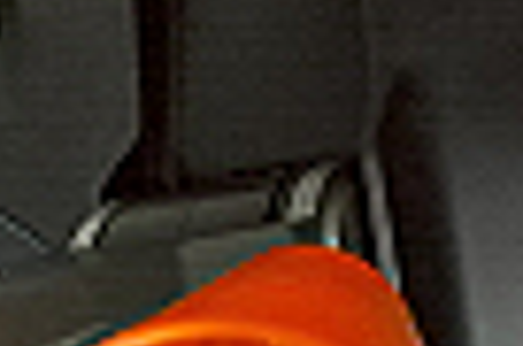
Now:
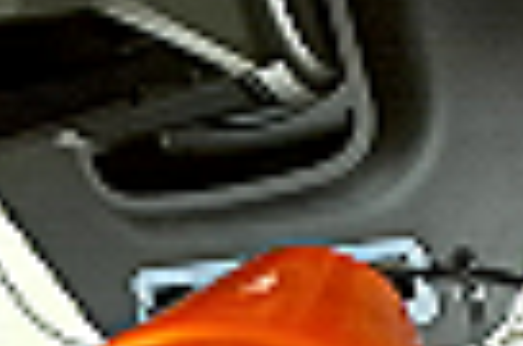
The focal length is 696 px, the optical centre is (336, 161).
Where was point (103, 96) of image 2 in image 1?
out of view
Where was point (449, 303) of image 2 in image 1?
out of view
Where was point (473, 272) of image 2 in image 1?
out of view
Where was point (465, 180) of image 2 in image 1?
out of view
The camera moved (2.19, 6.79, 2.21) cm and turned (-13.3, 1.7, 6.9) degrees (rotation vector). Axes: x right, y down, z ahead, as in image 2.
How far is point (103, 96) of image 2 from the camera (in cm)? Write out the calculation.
Same point in image 1: out of view, so can't triangulate
Estimated depth ≈ 28.6 cm
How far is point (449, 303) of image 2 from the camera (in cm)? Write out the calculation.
Same point in image 1: out of view, so can't triangulate
Estimated depth ≈ 40.9 cm
